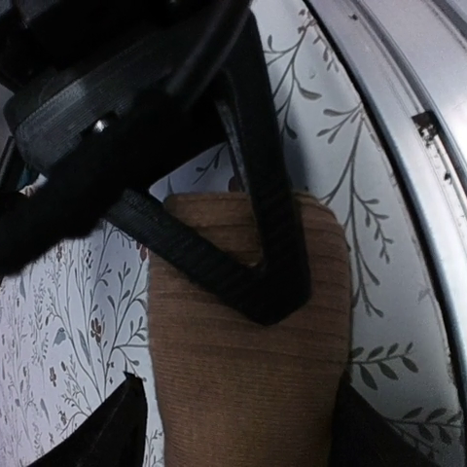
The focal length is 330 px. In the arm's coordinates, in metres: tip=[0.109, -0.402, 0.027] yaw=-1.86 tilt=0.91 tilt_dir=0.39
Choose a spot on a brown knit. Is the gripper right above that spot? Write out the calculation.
Brown knit: at (246, 389)
Going straight down, the gripper lands at: (234, 396)
Error right in the picture ≈ 0.016 m
Error up in the picture ≈ 0.009 m
Picture right, in the arm's axes = (cos(yaw), sin(yaw)) = (cos(-1.86), sin(-1.86)) = (-0.285, -0.958)
Picture up, in the arm's axes = (-sin(yaw), cos(yaw)) = (0.958, -0.285)
Move = error right × picture right + error up × picture up = 0.016 × (-0.285, -0.958) + 0.009 × (0.958, -0.285) = (0.004, -0.018) m
Goal = tip + move = (0.109, -0.402) + (0.004, -0.018) = (0.113, -0.420) m
Length of the move = √(0.004² + (-0.018)²) = 0.018 m
Lined up (within 0.02 m)? 0.018 < 0.02, so yes
